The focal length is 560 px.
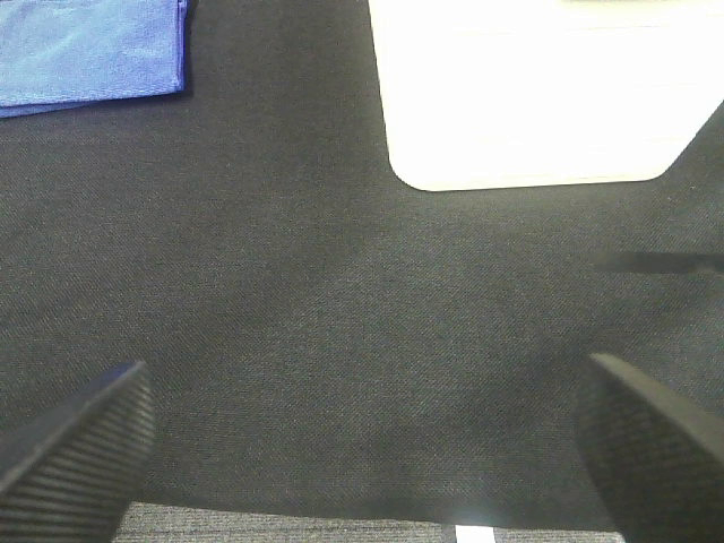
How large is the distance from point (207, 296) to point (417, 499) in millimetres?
181

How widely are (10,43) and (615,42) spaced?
0.485 m

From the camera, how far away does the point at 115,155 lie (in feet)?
1.465

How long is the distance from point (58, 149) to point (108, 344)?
7.32 inches

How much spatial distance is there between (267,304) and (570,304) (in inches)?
7.73

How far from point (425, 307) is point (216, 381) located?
5.44 inches

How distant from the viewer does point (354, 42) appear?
0.521 meters

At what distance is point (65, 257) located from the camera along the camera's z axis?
39.4 centimetres

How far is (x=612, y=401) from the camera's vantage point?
10.5cm

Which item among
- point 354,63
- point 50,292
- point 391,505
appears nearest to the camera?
point 391,505

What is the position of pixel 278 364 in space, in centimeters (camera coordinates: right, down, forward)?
(-5.1, 6.9, 34.7)

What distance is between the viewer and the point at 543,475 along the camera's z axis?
30.9 centimetres

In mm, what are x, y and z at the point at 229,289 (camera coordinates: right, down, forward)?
(-89, 25, 378)

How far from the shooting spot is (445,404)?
1.089 ft

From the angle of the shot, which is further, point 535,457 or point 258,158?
point 258,158

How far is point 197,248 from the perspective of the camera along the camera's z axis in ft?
1.299

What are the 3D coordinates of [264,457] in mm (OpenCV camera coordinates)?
(-55, 114, 317)

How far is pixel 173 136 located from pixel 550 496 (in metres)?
0.370

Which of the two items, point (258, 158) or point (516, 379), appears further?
point (258, 158)

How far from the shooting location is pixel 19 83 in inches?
18.65

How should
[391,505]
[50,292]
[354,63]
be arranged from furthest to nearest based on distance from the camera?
1. [354,63]
2. [50,292]
3. [391,505]

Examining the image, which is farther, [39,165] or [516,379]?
[39,165]

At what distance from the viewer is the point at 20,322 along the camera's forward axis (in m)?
0.366
